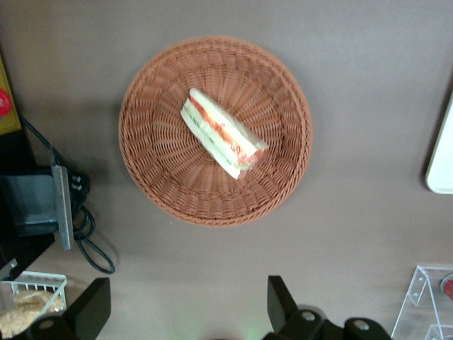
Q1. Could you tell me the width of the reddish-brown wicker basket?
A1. The reddish-brown wicker basket is approximately 29 centimeters in width.

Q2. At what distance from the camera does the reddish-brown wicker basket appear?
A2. The estimated depth of the reddish-brown wicker basket from the camera is 48 centimeters.

